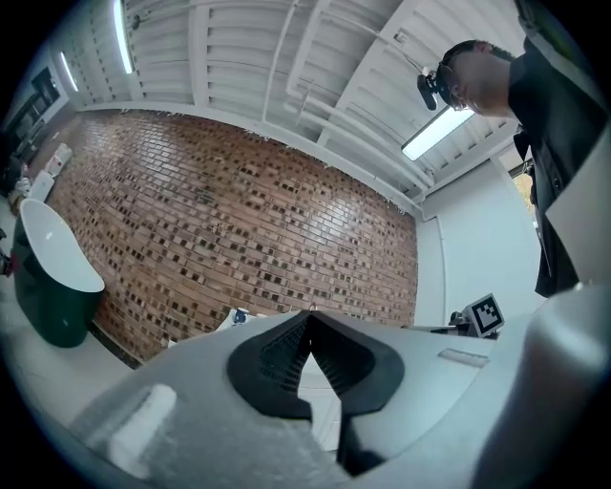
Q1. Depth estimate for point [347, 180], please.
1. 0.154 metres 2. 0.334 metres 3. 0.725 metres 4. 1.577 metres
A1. 4.

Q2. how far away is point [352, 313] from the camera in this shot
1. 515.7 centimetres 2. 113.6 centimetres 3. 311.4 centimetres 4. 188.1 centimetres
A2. 2.

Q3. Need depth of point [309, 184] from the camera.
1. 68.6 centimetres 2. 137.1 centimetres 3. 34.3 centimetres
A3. 2.

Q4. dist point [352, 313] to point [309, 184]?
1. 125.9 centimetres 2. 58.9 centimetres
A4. 1.

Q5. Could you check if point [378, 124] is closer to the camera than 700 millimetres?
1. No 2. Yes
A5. 1.

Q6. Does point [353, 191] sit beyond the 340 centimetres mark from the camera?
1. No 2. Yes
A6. 1.

